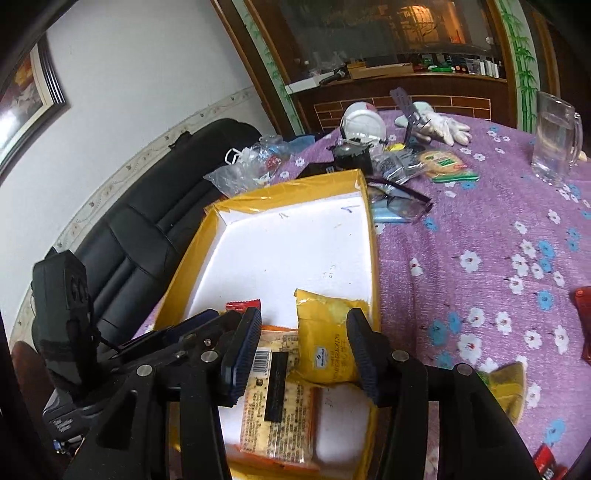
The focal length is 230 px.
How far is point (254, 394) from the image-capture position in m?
0.153

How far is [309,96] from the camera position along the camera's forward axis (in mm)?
1094

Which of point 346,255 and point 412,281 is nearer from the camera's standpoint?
point 412,281

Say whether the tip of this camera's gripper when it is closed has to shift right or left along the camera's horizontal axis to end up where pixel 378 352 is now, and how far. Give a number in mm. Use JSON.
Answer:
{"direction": "right", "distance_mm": 29}

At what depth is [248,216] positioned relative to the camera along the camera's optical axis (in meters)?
0.345

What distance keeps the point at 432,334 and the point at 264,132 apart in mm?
1836

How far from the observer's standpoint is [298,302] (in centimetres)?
16.8

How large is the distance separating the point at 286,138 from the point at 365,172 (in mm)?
1448

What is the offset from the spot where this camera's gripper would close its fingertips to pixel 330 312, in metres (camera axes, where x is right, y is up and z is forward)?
(0.020, -0.005, 0.029)

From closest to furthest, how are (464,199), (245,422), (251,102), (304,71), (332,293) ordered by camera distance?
(245,422) → (332,293) → (464,199) → (304,71) → (251,102)

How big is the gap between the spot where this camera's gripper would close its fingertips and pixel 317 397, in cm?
7.6

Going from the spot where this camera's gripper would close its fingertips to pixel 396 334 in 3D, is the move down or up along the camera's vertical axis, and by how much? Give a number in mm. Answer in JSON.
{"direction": "down", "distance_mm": 29}

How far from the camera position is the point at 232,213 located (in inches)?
13.60

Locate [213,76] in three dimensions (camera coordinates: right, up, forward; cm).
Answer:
(-62.7, 126.7, 115.6)

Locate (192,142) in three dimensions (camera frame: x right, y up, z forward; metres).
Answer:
(-0.601, 0.619, 1.048)

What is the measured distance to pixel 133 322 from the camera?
811 millimetres

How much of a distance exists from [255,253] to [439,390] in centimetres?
25.8

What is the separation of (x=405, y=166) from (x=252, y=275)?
248 mm

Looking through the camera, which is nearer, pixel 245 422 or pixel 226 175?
pixel 245 422

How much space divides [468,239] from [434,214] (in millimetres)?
56

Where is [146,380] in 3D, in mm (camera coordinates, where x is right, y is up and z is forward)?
(-55, -44, 57)

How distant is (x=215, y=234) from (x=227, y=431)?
0.890 feet

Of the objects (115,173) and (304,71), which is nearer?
(115,173)

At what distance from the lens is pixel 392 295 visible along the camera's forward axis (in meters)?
0.192

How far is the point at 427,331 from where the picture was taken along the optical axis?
0.145m

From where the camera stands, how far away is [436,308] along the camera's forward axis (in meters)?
0.154

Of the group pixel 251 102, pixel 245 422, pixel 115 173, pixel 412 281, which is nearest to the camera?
pixel 245 422
